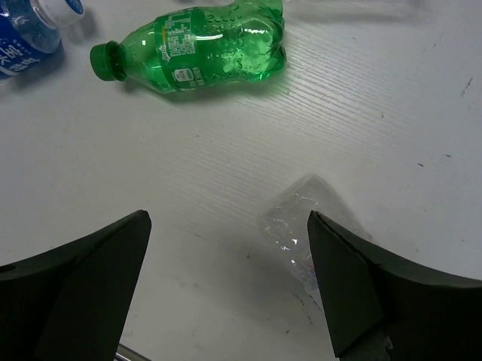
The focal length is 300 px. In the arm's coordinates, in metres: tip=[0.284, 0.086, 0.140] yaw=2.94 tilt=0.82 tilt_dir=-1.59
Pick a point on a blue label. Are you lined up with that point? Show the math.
Blue label: pixel (19, 56)
Where the gripper would land if it went straight down: (260, 191)
Gap right in the image ≈ -0.211 m
Gap up in the image ≈ 0.120 m
Image right, in the arm's axes = (cos(yaw), sin(yaw)) = (cos(2.94), sin(2.94)) = (-0.980, 0.200)
Image up, in the arm's axes = (-sin(yaw), cos(yaw)) = (-0.200, -0.980)
Move = gap right · image right + gap up · image up = -0.211 · (-0.980, 0.200) + 0.120 · (-0.200, -0.980) = (0.183, -0.160) m
Goal = tip + move = (0.284, 0.086) + (0.183, -0.160) = (0.467, -0.074) m
Distance to move = √(0.183² + (-0.160)²) = 0.243 m
Lined up (within 0.02 m)? 0.243 ≥ 0.02, so no
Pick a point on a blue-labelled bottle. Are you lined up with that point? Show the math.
Blue-labelled bottle: pixel (31, 22)
Where the gripper would land if it went straight down: (260, 191)
Gap right in the image ≈ -0.193 m
Gap up in the image ≈ 0.146 m
Image right, in the arm's axes = (cos(yaw), sin(yaw)) = (cos(2.94), sin(2.94)) = (-0.980, 0.200)
Image up, in the arm's axes = (-sin(yaw), cos(yaw)) = (-0.200, -0.980)
Move = gap right · image right + gap up · image up = -0.193 · (-0.980, 0.200) + 0.146 · (-0.200, -0.980) = (0.160, -0.182) m
Goal = tip + move = (0.284, 0.086) + (0.160, -0.182) = (0.444, -0.096) m
Distance to move = √(0.160² + (-0.182)²) = 0.242 m
Lined up (within 0.02 m)? 0.242 ≥ 0.02, so no
